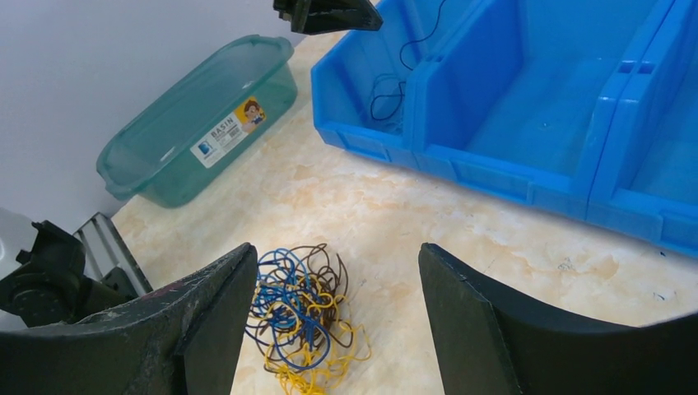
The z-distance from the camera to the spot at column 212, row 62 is 70 centimeters.
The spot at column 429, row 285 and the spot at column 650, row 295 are 21 centimeters apart.
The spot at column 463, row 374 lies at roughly 10 centimeters from the camera.
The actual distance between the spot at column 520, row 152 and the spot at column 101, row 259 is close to 62 centimeters.
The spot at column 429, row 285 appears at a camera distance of 13 centimeters.
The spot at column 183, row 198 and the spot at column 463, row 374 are 53 centimeters apart.
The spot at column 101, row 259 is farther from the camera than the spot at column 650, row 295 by 32 centimeters.
